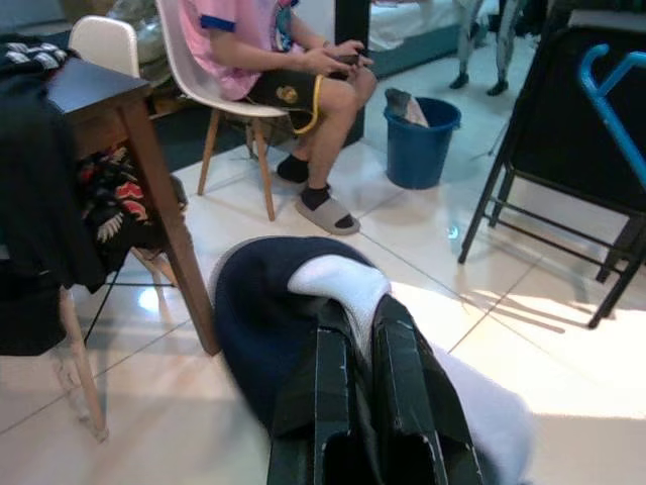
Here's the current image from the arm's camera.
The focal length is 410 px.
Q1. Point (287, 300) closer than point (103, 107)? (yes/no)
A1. Yes

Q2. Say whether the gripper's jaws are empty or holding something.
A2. The gripper's jaws are holding a piece of dark and white fabric.

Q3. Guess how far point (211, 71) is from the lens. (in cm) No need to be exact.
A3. 114 cm

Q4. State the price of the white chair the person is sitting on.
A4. Can't tell from the photo.

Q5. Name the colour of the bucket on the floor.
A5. Blue.

